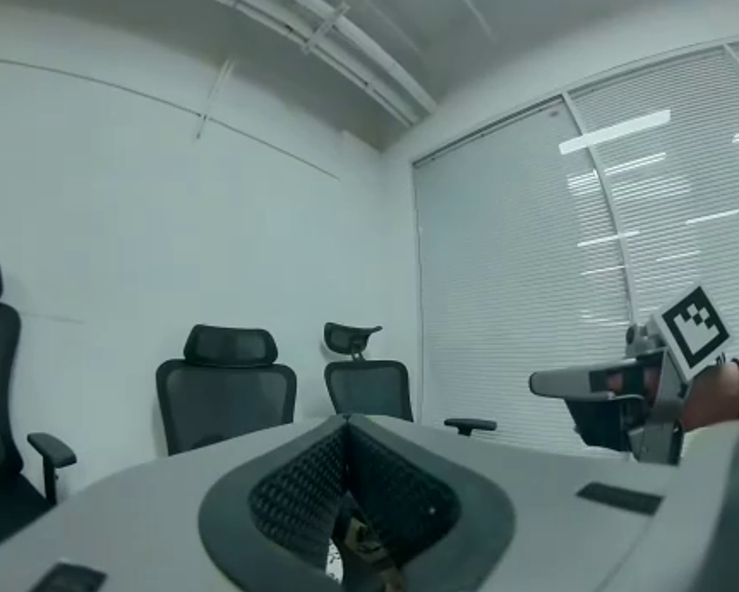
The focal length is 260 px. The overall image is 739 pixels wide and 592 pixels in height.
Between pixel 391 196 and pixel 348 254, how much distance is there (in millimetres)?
608

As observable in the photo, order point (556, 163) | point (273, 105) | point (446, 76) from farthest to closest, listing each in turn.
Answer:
point (446, 76), point (273, 105), point (556, 163)

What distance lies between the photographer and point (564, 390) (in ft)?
0.621

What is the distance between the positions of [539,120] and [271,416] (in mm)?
1934

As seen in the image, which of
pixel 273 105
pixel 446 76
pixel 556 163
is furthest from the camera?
pixel 446 76

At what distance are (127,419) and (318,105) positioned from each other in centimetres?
209.0

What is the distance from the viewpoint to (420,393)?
1.468 meters

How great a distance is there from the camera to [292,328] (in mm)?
1228

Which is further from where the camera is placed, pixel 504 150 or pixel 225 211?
pixel 504 150

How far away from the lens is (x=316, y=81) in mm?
1578

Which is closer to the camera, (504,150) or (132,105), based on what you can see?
(132,105)

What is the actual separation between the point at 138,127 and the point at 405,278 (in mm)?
1639

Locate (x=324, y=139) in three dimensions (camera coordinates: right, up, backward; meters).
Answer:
(-0.280, 1.045, -1.553)

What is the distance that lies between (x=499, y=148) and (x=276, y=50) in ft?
5.470

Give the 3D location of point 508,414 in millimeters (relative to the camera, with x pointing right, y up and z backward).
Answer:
(677, -569, -1138)

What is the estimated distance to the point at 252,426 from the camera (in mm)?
793

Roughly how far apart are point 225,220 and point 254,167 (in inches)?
13.97

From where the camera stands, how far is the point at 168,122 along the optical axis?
2.792 feet

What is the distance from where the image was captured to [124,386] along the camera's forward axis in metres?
0.673

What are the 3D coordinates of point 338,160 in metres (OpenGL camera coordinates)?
(-0.194, 0.911, -1.608)

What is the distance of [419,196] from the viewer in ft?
5.487

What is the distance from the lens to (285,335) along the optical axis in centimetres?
119.6

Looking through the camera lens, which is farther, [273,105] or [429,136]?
[429,136]
